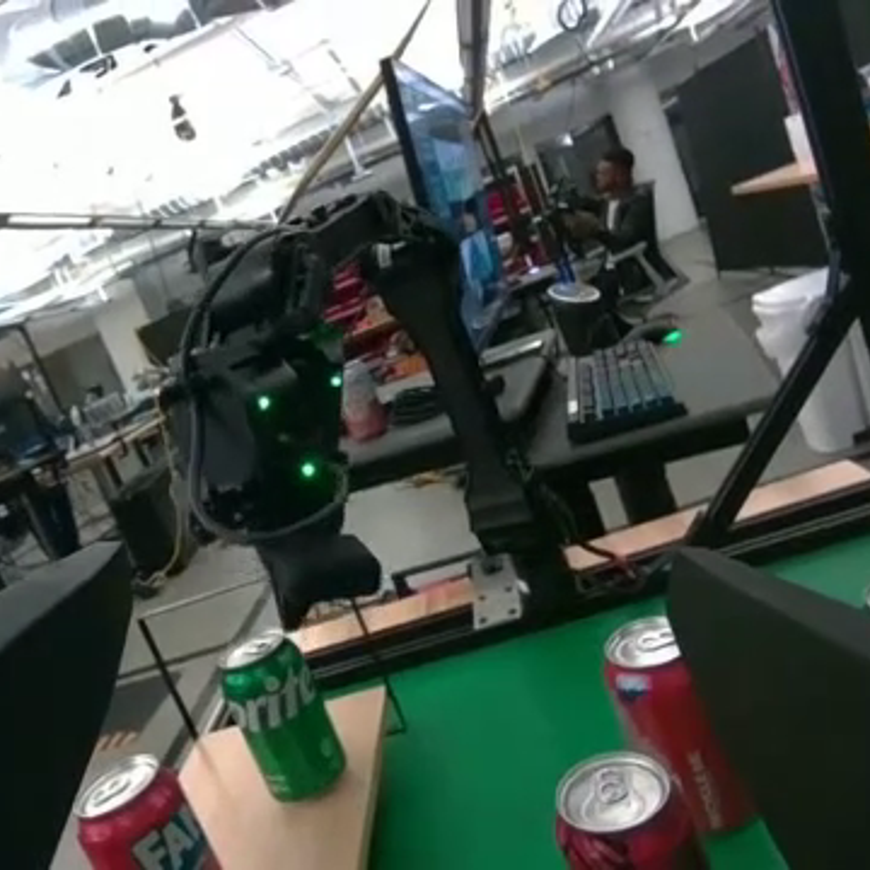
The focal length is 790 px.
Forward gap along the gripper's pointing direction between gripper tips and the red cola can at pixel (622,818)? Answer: approx. 18.0 cm
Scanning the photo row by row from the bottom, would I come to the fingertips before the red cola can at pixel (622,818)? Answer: no
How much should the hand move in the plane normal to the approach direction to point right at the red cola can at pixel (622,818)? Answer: right 12.3 cm, down 22.8 cm
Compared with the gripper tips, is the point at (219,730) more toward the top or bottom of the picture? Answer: bottom
